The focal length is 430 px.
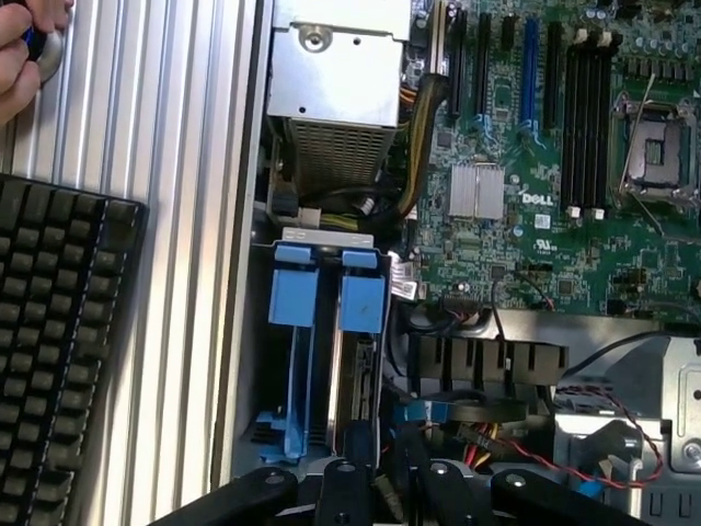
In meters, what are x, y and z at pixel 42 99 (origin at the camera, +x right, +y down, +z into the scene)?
(-0.257, -0.141, 0.356)

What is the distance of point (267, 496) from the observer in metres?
0.09

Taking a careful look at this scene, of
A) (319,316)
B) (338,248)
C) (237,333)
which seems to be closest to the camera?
(237,333)

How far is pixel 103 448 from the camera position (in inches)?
13.57

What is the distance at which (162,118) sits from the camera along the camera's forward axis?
1.194 feet

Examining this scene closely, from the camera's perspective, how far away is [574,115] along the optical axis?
35.7 cm

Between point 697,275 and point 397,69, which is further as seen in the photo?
point 697,275

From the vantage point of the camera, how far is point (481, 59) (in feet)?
1.16

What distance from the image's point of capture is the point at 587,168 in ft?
1.16

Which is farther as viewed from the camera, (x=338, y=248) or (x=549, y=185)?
(x=549, y=185)

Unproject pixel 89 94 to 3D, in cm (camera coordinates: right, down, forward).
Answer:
(-22.0, -14.6, 36.0)

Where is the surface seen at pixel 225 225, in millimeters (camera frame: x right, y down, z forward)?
(-105, -36, 364)

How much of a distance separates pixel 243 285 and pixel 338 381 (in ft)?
0.22

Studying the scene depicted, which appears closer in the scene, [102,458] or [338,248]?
[338,248]

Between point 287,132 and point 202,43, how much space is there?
0.22m

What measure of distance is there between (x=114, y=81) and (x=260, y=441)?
0.32 metres

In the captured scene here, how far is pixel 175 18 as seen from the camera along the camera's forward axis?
1.208 ft

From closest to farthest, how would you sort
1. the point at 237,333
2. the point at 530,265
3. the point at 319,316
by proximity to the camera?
the point at 237,333 → the point at 319,316 → the point at 530,265

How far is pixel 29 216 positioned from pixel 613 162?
1.527ft

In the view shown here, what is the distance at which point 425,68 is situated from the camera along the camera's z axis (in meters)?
0.35

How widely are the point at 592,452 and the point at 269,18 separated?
11.24 inches

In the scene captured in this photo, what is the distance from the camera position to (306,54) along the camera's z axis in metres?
0.20

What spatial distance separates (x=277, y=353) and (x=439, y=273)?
158 millimetres
